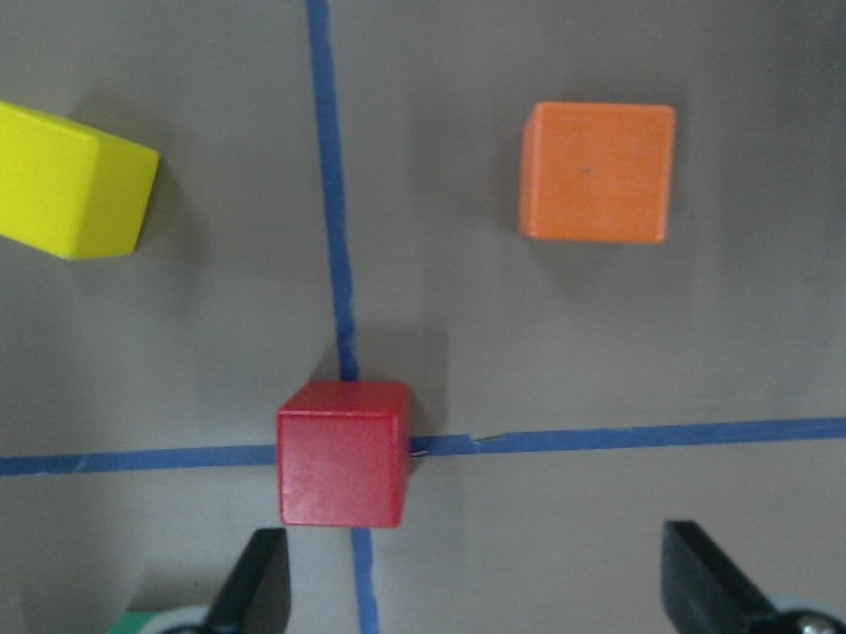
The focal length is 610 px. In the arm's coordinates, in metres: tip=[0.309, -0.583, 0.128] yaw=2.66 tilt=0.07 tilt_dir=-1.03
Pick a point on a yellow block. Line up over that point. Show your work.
Yellow block: at (74, 181)
Where the gripper would land: (468, 418)
Offset right in the picture ≈ -0.149 m
Offset up in the picture ≈ 0.107 m
Picture right, in the arm's axes = (cos(yaw), sin(yaw)) = (cos(2.66), sin(2.66)) = (-0.886, 0.463)
Picture up, in the arm's axes = (-sin(yaw), cos(yaw)) = (-0.463, -0.886)
Move = offset right × picture right + offset up × picture up = -0.149 × (-0.886, 0.463) + 0.107 × (-0.463, -0.886) = (0.082, -0.164) m
New position = tip + move = (0.309, -0.583) + (0.082, -0.164) = (0.391, -0.747) m
Length of the move = √(0.082² + (-0.164)²) = 0.183 m
Lined up already (within 0.02 m)? 0.183 ≥ 0.02, so no
